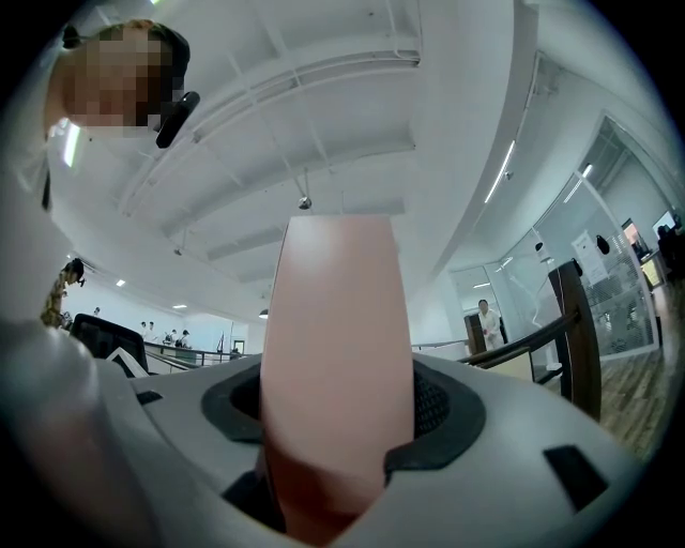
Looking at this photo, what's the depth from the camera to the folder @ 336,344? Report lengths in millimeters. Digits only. 83
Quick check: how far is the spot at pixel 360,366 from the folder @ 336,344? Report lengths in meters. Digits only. 0.018
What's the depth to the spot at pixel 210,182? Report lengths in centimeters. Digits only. 211.6
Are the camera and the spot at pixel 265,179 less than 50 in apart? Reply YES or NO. NO
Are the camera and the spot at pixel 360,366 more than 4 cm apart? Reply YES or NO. YES
